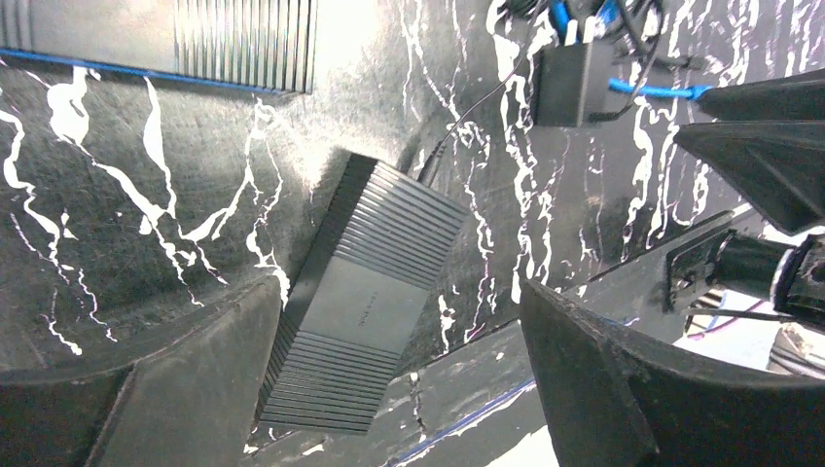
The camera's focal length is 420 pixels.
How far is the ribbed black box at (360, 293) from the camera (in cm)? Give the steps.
True size: about 13.6 cm
Edge pixels: (299, 427), (412, 180)
Apparent size = sqrt((412 - 299)^2 + (427 - 180)^2) = 272 px
Distance from the camera = focal length * true size / apparent size = 420 * 13.6 / 272 = 21.0 cm
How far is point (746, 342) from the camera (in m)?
0.595
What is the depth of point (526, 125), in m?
0.275
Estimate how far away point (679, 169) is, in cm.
38.7
